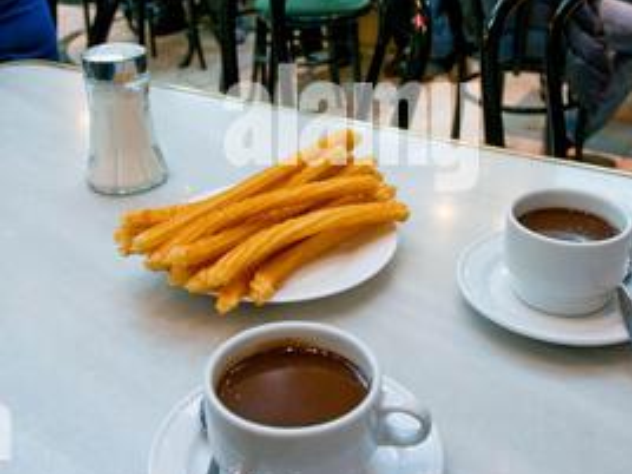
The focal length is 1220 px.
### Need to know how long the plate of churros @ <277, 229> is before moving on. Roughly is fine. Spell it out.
Twenty centimetres

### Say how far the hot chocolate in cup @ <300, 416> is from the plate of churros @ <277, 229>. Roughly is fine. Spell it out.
Twenty-one centimetres

